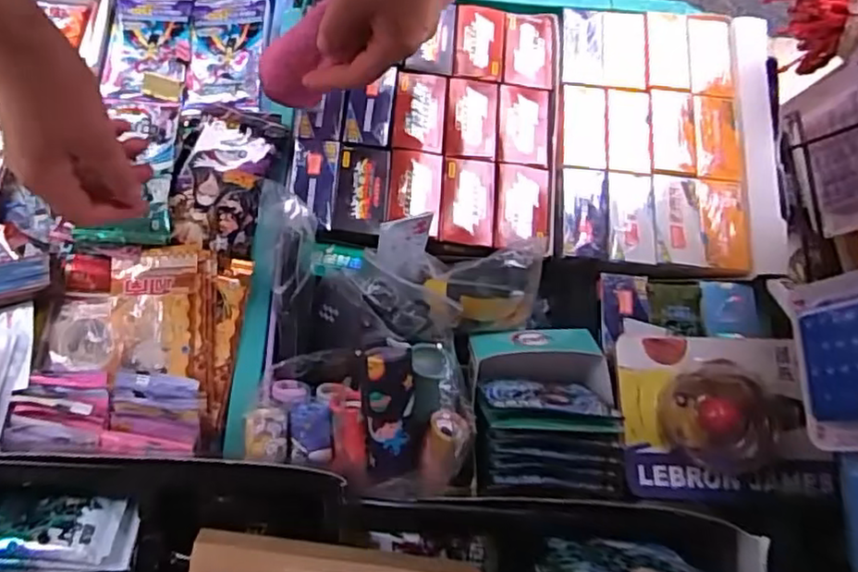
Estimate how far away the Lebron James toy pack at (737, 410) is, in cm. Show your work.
Endpoints: (624, 461), (833, 461)
True size ≈ 14.1 cm
Size in the image = 833 - 624 = 209 px
Focal length ≈ 640 px
Depth = focal length × true size / size in the image = 640 × 14.1 / 209 = 43.2 cm
